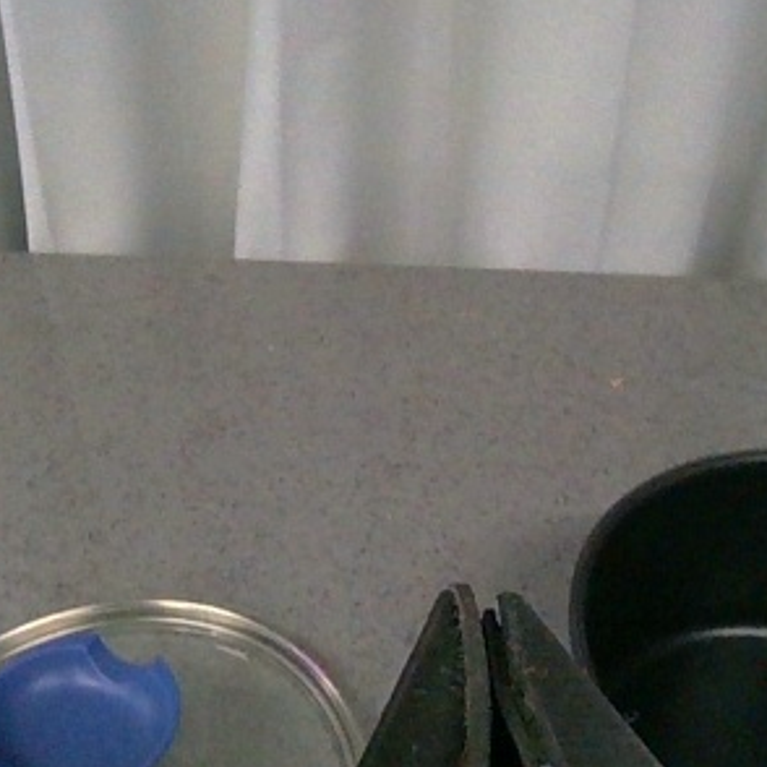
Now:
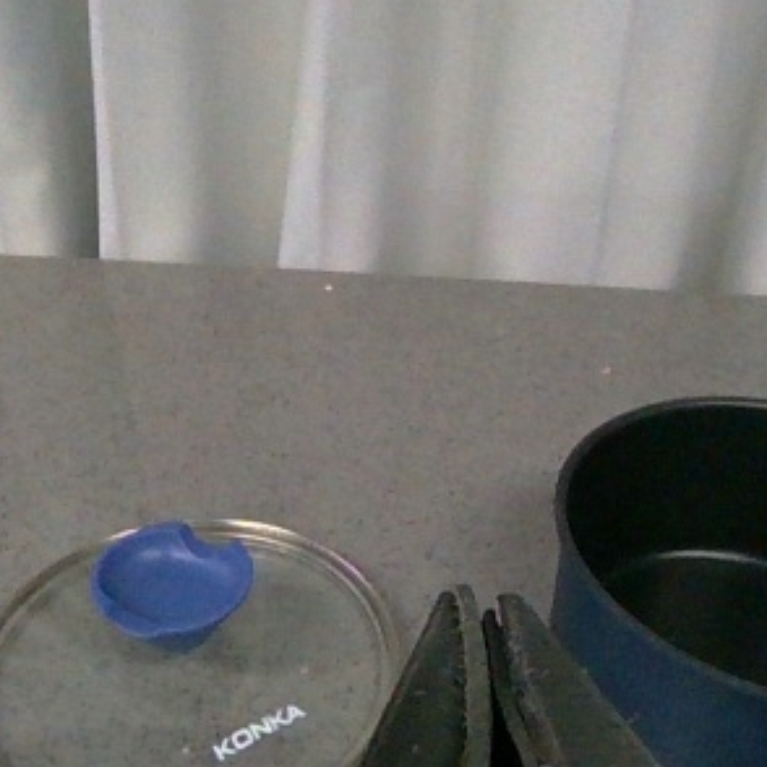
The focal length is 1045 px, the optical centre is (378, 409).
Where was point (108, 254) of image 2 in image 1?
[37, 245]
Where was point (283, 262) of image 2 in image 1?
[239, 251]
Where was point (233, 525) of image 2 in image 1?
[168, 608]
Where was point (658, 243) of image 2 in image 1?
[670, 219]
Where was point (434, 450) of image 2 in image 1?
[416, 491]
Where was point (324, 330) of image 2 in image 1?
[287, 336]
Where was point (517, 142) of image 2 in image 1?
[508, 109]
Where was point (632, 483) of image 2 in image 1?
[663, 558]
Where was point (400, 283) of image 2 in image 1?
[375, 274]
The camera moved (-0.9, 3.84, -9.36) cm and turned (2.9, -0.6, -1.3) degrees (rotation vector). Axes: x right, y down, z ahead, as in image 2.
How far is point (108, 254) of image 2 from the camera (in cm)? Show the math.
In image 1: (37, 245)
Lens distortion: small
Without the rotation = (37, 245) rotated by (-2.9, 0.6, 1.3) degrees = (55, 292)
Parallax in x = 55 - 108 = -53 px
Pixels from centre = 55 - 378 = -323 px
Depth = (focal length * move right - pixels from centre * move ahead) / parallax = (1045 * (-0.9) - (-323) * (-9.36)) / (-53) = (-940.5 - 3023.28) / (-53) = -3963.78 / (-53) = 74.8 cm
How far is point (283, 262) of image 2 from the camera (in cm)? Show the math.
In image 1: (239, 251)
Lens distortion: small
Without the rotation = (239, 251) rotated by (-2.9, 0.6, 1.3) degrees = (254, 302)
Parallax in y = 302 - 262 = 40 px
Pixels from centre = 302 - 409 = -107 px
Depth = (focal length * move down - pixels from centre * move ahead) / parallax = (1045 * 3.84 - (-107) * (-9.36)) / 40 = (4012.8 - 1001.52) / 40 = 3011.28 / 40 = 75.3 cm
